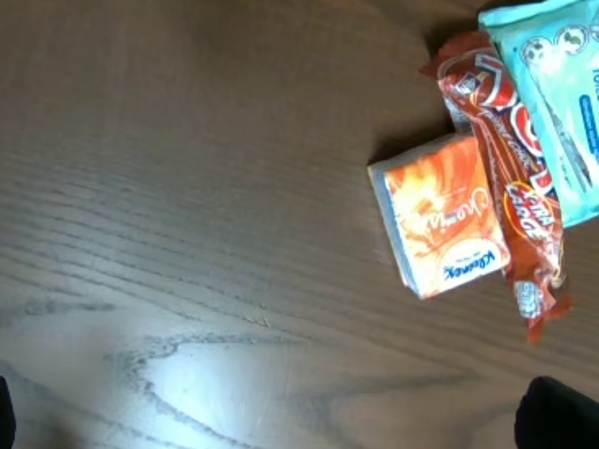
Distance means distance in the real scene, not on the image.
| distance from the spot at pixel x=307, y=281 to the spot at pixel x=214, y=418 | 98 millimetres |
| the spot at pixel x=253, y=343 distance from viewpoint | 300 millimetres |
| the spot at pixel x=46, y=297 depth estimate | 273 millimetres |
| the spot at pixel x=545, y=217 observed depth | 272 millimetres |
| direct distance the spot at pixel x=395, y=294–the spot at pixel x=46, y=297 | 192 millimetres |
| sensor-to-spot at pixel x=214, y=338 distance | 295 millimetres |
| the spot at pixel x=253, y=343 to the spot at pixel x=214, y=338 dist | 22 millimetres |
